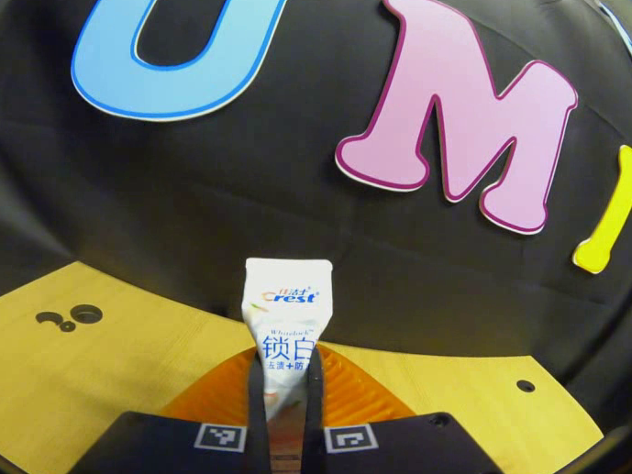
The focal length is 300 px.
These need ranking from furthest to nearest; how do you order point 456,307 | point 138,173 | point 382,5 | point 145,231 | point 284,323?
point 456,307 → point 145,231 → point 138,173 → point 382,5 → point 284,323

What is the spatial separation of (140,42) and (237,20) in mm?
128

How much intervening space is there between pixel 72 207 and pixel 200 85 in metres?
0.306

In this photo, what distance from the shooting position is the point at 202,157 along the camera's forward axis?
12.53 inches

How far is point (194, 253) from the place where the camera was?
38.1cm

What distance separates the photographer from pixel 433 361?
0.476m

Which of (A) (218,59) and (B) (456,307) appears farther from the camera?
(B) (456,307)

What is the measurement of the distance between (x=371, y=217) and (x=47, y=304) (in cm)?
50.3

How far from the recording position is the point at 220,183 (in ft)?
1.097

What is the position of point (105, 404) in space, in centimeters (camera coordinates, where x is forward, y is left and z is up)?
(20.9, 22.3, -21.9)

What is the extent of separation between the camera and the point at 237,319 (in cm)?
44.3

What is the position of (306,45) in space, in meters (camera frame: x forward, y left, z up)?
(0.264, 0.005, 0.243)

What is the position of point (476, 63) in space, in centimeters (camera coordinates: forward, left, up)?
(26.8, -21.1, 24.0)

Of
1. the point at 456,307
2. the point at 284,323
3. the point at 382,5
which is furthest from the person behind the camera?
the point at 456,307

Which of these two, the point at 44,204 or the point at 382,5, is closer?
the point at 382,5

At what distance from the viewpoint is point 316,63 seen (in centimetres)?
27.5

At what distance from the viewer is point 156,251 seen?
38.4cm

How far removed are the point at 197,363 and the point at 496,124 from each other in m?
0.530

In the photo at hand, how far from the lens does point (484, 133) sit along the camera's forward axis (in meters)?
0.303

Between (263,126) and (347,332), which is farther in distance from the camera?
(347,332)

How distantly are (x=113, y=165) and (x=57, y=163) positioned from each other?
0.127 metres

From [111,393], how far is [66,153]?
1.270 ft

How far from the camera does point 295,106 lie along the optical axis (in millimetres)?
296
